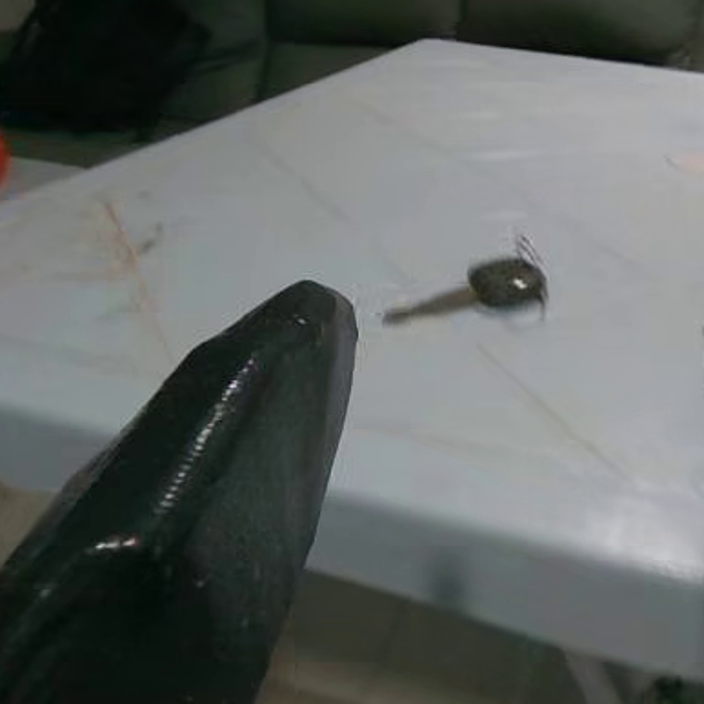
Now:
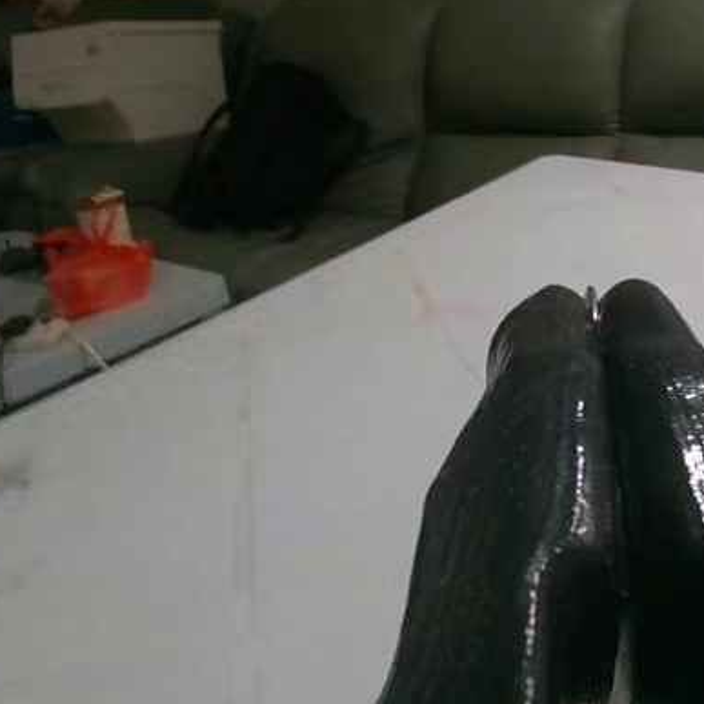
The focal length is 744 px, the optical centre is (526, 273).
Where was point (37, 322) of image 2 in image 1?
out of view
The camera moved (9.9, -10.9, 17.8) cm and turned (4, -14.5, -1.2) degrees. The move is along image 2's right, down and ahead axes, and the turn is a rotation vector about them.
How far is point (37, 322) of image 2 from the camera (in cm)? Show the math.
Same point in image 1: out of view, so can't triangulate
Estimated depth ≈ 108.6 cm
